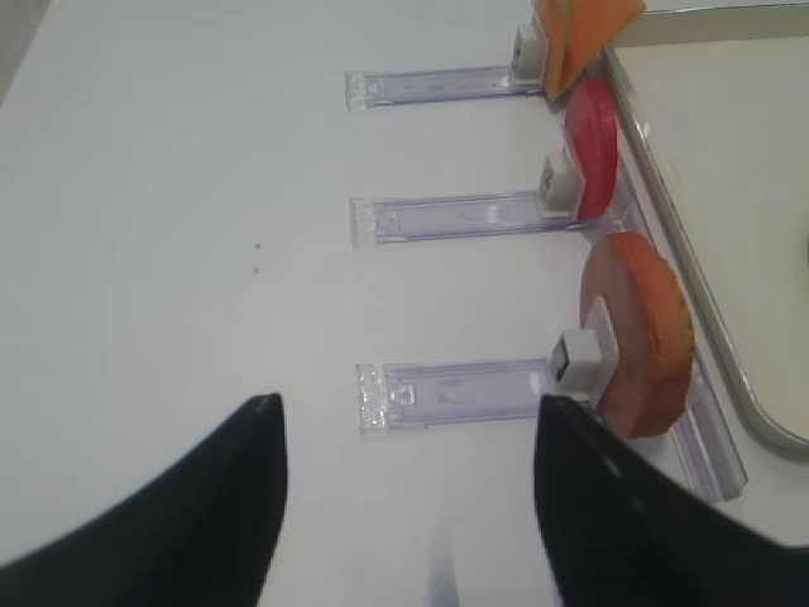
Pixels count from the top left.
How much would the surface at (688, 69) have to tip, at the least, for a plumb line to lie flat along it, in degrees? 89 deg
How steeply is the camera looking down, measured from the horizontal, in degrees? 57 deg
